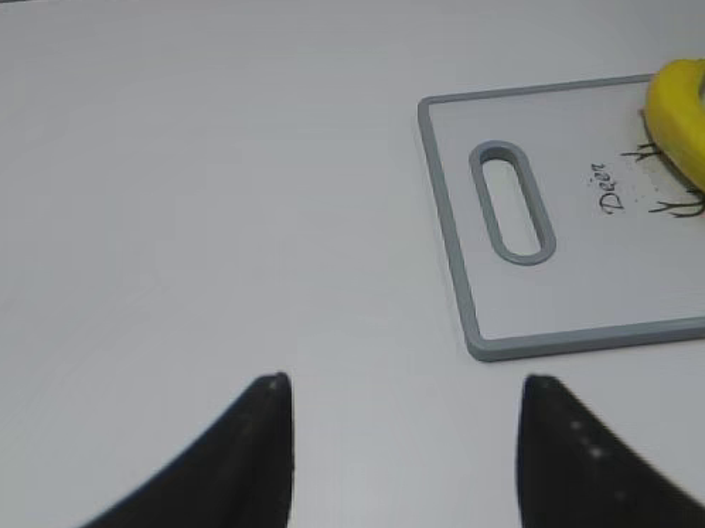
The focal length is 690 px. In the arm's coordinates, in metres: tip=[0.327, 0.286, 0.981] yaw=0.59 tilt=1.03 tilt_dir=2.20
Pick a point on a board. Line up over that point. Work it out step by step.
Board: at (501, 334)
Where the gripper would land: below the image
Gap right in the image ≈ 0.043 m
Gap up in the image ≈ 0.151 m
Image right, in the arm's axes = (cos(yaw), sin(yaw)) = (cos(0.59), sin(0.59)) = (0.831, 0.556)
Image up, in the arm's axes = (-sin(yaw), cos(yaw)) = (-0.556, 0.831)
Move = gap right · image right + gap up · image up = 0.043 · (0.831, 0.556) + 0.151 · (-0.556, 0.831) = (-0.048, 0.149) m
Goal = tip + move = (0.327, 0.286) + (-0.048, 0.149) = (0.279, 0.435) m
Distance to move = √((-0.048)² + 0.149²) = 0.157 m
Lined up before moving (within 0.02 m)? 0.157 ≥ 0.02, so no
